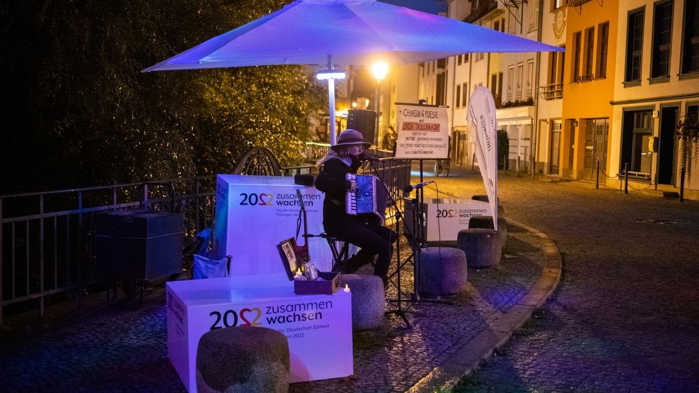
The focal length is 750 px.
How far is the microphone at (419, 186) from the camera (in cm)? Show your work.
Edge pixels: (403, 191), (433, 180)
True size across the view ~ 27.3 cm
Size in the image = sqrt((433 - 403)**2 + (191 - 180)**2) = 32 px
Distance from the camera = focal length * true size / size in the image = 750 * 27.3 / 32 = 639.8 cm
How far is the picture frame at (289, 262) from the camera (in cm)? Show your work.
Edge pixels: (280, 241), (294, 279)
True size across the view ~ 27.9 cm
Size in the image = sqrt((294 - 280)**2 + (279 - 241)**2) = 40 px
Distance from the camera = focal length * true size / size in the image = 750 * 27.9 / 40 = 523.1 cm
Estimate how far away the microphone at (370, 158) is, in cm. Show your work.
Edge pixels: (357, 157), (379, 158)
True size across the view ~ 19.2 cm
Size in the image = sqrt((379 - 357)**2 + (158 - 157)**2) = 22 px
Distance from the camera = focal length * true size / size in the image = 750 * 19.2 / 22 = 654.5 cm
